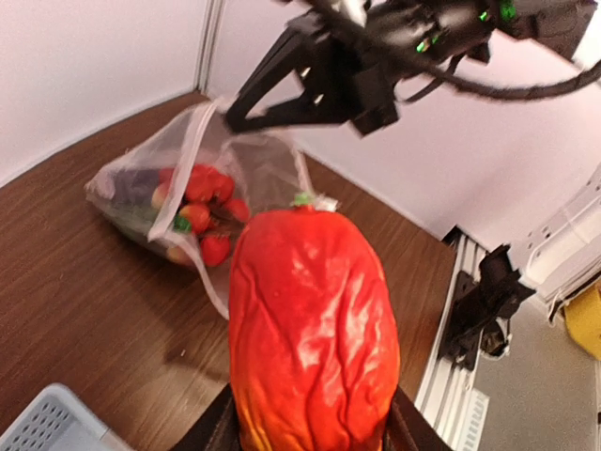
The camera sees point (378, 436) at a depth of 0.067 metres.
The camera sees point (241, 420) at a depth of 0.069 metres.
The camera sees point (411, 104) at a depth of 0.535 metres.
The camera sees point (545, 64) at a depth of 0.375 metres.
